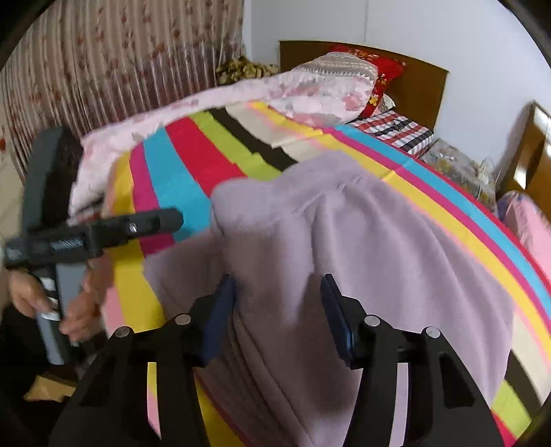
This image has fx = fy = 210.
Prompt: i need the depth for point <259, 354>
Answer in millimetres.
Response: It's about 110 millimetres away.

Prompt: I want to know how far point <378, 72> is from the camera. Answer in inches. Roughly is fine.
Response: Its depth is about 35 inches.

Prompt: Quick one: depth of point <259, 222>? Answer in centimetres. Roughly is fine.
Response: Roughly 16 centimetres from the viewpoint.

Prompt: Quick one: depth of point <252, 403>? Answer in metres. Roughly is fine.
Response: 0.10 metres.

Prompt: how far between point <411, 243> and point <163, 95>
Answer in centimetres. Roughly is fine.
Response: The distance is about 208 centimetres.

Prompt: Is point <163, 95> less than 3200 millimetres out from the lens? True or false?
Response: true

